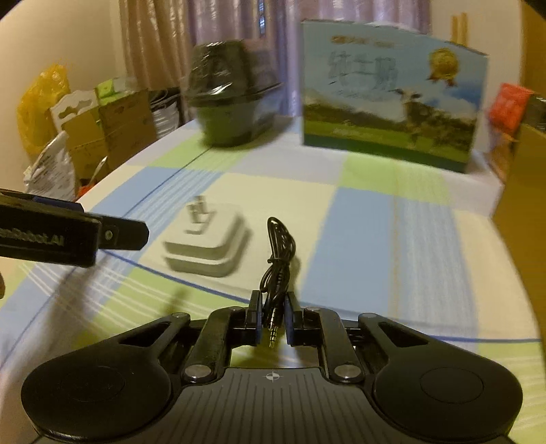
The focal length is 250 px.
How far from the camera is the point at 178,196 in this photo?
0.286m

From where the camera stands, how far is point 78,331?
0.150 meters

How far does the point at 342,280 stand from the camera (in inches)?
7.32

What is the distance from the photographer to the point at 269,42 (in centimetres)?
100.2

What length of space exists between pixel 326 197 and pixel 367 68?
19.7 centimetres

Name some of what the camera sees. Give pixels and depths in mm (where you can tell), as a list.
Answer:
- black audio cable [278, 252]
- white charger [208, 244]: 181 mm
- tablecloth [358, 245]: 213 mm

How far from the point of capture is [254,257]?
0.683 ft

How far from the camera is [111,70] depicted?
124.2 centimetres

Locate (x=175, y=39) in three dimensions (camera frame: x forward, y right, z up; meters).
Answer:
(1.063, -0.556, 1.128)

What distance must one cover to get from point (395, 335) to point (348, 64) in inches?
13.39

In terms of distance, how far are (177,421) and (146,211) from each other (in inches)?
10.63

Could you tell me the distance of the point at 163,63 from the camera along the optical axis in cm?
123.9

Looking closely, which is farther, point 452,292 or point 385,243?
point 385,243

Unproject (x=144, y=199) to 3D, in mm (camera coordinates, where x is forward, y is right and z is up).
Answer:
(288, -159, 46)

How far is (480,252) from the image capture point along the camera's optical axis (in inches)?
7.56

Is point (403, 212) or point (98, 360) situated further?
point (403, 212)

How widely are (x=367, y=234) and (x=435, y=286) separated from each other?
7.9cm

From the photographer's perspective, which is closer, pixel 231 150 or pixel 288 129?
pixel 231 150
